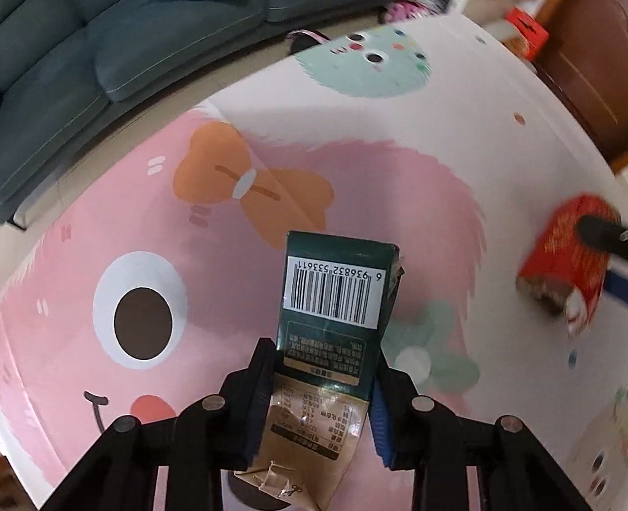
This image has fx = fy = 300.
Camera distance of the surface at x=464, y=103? 192 mm
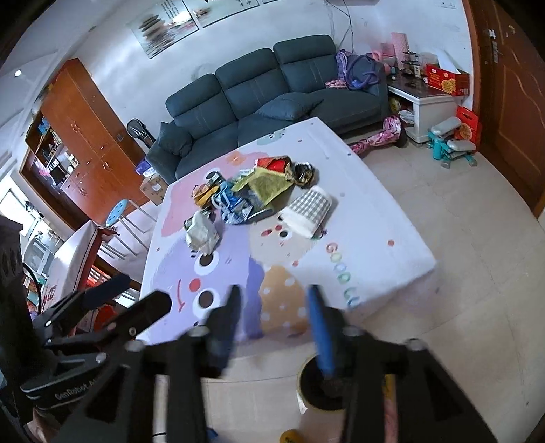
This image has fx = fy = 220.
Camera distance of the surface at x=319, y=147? 577 mm
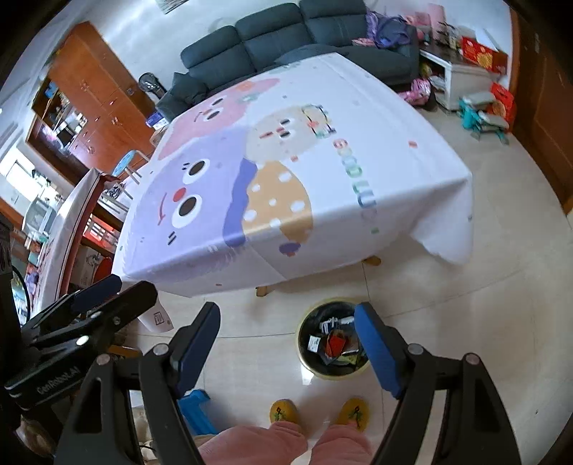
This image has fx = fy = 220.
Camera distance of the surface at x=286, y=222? 251 mm
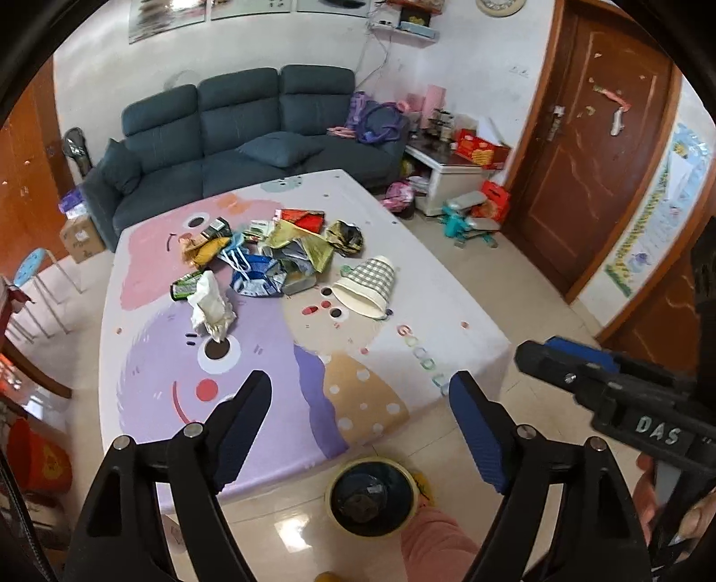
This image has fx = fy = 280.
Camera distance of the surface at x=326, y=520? 685 mm
